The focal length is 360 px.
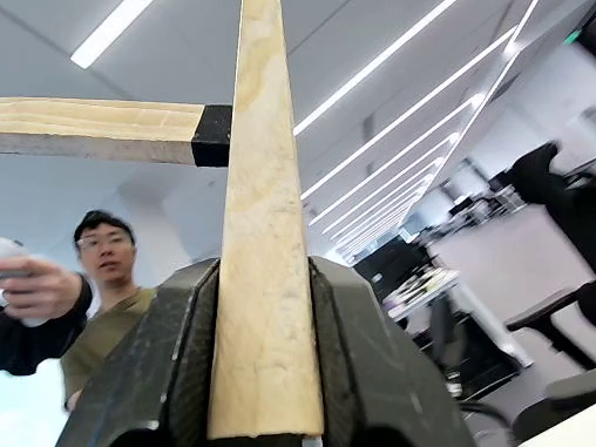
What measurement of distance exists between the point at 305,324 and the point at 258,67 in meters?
0.097

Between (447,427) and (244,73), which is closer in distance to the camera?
(447,427)

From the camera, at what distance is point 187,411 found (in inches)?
2.14

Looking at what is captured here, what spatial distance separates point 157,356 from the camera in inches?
2.17

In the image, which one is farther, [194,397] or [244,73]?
[244,73]

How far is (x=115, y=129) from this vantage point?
13.0cm

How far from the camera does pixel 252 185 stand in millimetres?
100

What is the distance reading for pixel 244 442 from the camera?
62 mm

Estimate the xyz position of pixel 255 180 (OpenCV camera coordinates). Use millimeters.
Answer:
(-12, -12, 101)

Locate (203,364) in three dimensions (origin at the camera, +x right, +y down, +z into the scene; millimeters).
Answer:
(-18, 27, 65)

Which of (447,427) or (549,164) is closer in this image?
(447,427)

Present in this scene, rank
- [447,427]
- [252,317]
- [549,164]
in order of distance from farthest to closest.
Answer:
[549,164]
[252,317]
[447,427]

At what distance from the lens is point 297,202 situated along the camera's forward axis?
3.78 inches

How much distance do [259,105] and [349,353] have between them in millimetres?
89

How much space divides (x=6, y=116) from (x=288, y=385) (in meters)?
0.151

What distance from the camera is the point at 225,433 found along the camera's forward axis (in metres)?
0.061

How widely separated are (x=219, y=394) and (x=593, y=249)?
1.264 metres

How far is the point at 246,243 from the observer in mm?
87

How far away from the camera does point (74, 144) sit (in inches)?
5.22

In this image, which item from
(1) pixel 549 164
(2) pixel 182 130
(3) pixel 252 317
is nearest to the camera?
(3) pixel 252 317

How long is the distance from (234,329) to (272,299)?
10mm

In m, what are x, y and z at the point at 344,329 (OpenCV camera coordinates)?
(0.008, 0.018, 0.060)
